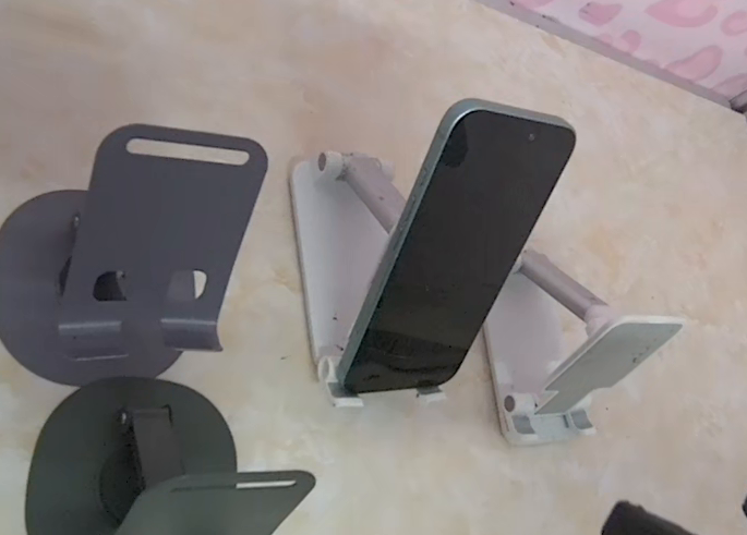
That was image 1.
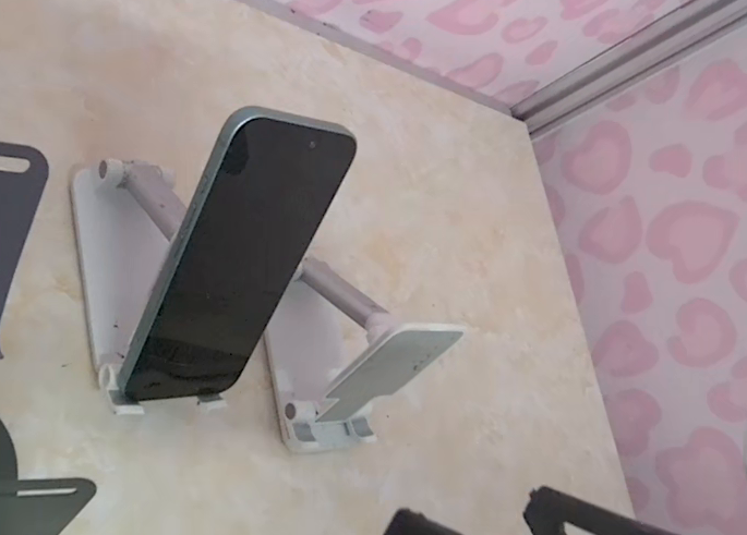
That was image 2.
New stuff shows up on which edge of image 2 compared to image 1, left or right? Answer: right
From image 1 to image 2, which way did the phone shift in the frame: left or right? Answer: left
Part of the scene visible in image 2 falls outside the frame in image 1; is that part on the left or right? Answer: right
